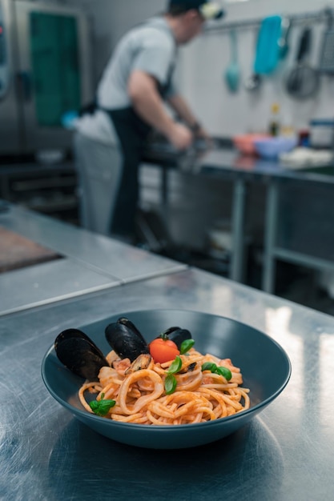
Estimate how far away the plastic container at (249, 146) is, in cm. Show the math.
Edge pixels: (233, 138), (269, 138)
Real span ≈ 23.5 cm
Span in pixels = 269 − 233 = 36 px
Focal length ≈ 510 px
Distance from the camera = focal length × real span ÷ span in pixels = 510 × 23.5 ÷ 36 = 332.9 cm
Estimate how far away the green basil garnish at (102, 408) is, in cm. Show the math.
Edge pixels: (89, 404), (115, 404)
Real span ≈ 3.6 cm
Span in pixels = 115 − 89 = 26 px
Distance from the camera = focal length × real span ÷ span in pixels = 510 × 3.6 ÷ 26 = 70.6 cm
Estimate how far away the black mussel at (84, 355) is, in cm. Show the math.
Edge pixels: (55, 338), (98, 380)
Real span ≈ 9.3 cm
Span in pixels = √((98 − 55)² + (380 − 338)²) = 60 px
Distance from the camera = focal length × real span ÷ span in pixels = 510 × 9.3 ÷ 60 = 79.0 cm
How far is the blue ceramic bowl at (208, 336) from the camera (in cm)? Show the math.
Edge pixels: (41, 372), (292, 372)
Real span ≈ 38.9 cm
Span in pixels = 292 − 41 = 251 px
Distance from the camera = focal length × real span ÷ span in pixels = 510 × 38.9 ÷ 251 = 79.0 cm
